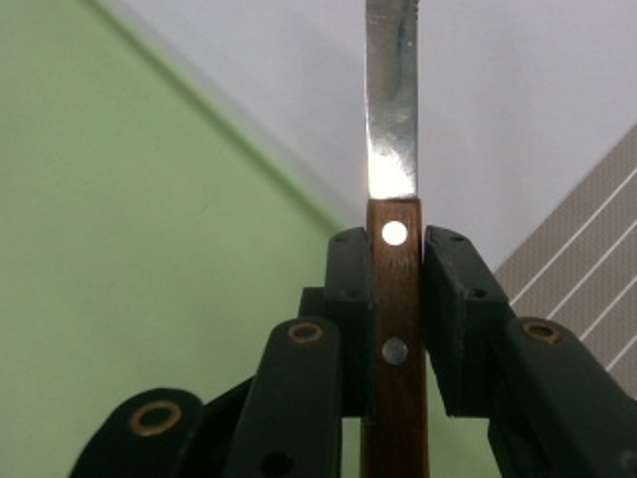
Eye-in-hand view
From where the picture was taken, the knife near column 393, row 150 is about 9.8 centimetres away.
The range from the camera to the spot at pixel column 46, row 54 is 22.3 centimetres.
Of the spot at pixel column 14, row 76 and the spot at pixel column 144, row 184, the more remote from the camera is the spot at pixel column 14, row 76.
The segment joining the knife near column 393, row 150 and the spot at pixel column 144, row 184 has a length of 13.0 centimetres.
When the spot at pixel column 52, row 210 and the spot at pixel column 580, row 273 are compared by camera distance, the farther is the spot at pixel column 52, row 210.
